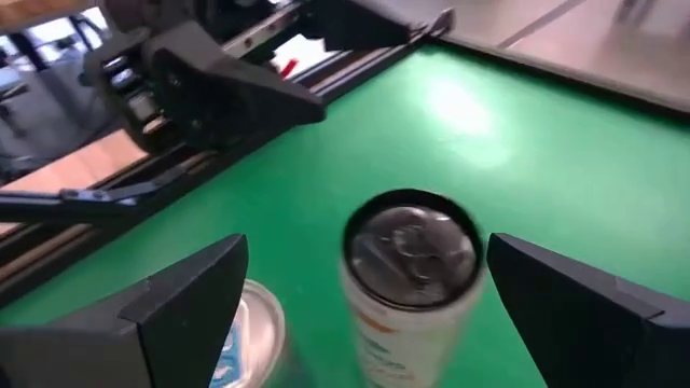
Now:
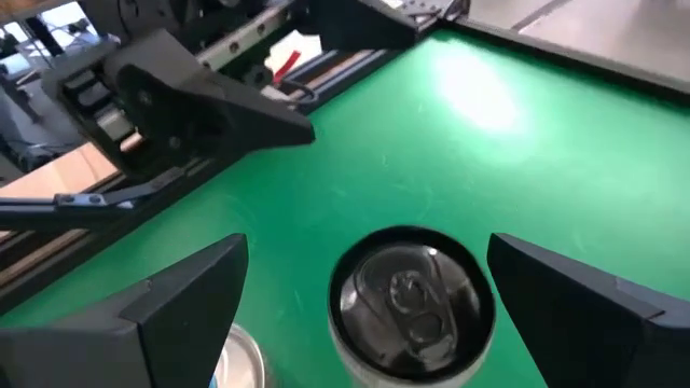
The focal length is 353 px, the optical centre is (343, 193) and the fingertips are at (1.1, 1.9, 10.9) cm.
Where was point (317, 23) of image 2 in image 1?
[321, 25]
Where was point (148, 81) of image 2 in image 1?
[178, 64]
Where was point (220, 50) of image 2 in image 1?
[237, 44]
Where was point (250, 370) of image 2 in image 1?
[270, 323]
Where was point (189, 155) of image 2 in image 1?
[205, 141]
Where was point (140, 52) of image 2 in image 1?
[173, 38]
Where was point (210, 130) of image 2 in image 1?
[230, 113]
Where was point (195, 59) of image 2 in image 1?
[220, 48]
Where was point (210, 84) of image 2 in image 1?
[233, 68]
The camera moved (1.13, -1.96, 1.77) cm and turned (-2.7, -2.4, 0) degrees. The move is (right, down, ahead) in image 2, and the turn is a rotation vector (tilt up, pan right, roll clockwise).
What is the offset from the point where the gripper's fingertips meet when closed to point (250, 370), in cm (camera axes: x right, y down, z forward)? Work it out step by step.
Same point in image 1: (270, 323)
Lens distortion: small
Corrected for the turn = (270, 323) rotated by (2.7, 2.4, 0) degrees = (286, 304)
Shift in y = 304 - 370 = -66 px
Pixels from centre = 304 - 193 = 111 px
Depth = (focal length · move down - pixels from centre · move ahead) / shift = (353 · (-1.96) - 111 · 1.77) / (-66) = (-691.88 - 196.47) / (-66) = -888.35 / (-66) = 13.5 cm
Right of the camera = (x - centre x) · depth / focal length = (250 - 343) · 13.5 / 353 = -3.6 cm
Down from the camera = (y - centre y) · depth / focal length = (370 - 193) · 13.5 / 353 = 6.8 cm
Offset = (right, down, depth) - fingertips = (-3.6, 6.8, 13.5) - (1.1, 1.9, 10.9) = (-4.7, 4.9, 2.6) cm
Between the fingers? no
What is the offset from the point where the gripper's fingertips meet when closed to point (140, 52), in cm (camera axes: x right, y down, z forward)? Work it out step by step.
Same point in image 1: (173, 38)
Lens distortion: small
Corrected for the turn = (173, 38) rotated by (2.7, 2.4, 0) degrees = (187, 21)
Shift in x = 187 - 140 = 47 px
Pixels from centre = 187 - 343 = -156 px
Depth = (focal length · move right - pixels from centre · move ahead) / shift = (353 · 1.13 - (-156) · 1.77) / 47 = (398.89 - (-276.12)) / 47 = 675.01 / 47 = 14.4 cm
Right of the camera ≈ -8.4 cm
Down from the camera ≈ -5.9 cm
Offset = (right, down, depth) - fingertips = (-8.4, -5.9, 14.4) - (1.1, 1.9, 10.9) = (-9.5, -7.8, 3.5) cm
Between the fingers? no
